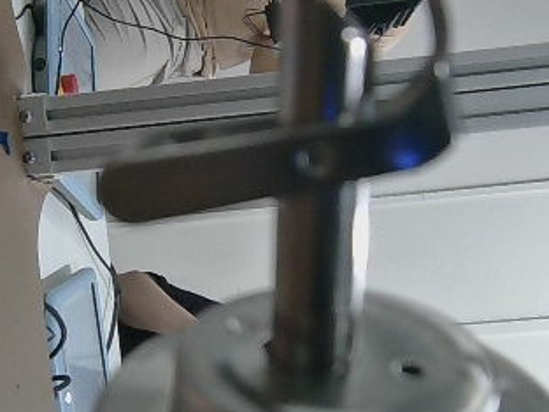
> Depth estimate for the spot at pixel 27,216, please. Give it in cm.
63.8 cm
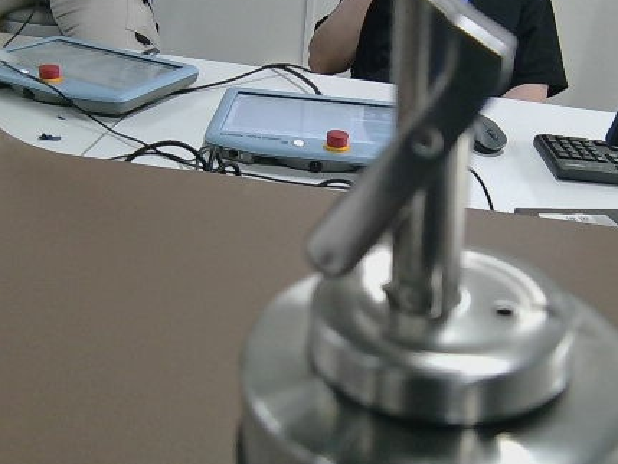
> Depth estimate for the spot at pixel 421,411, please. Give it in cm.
14.7 cm
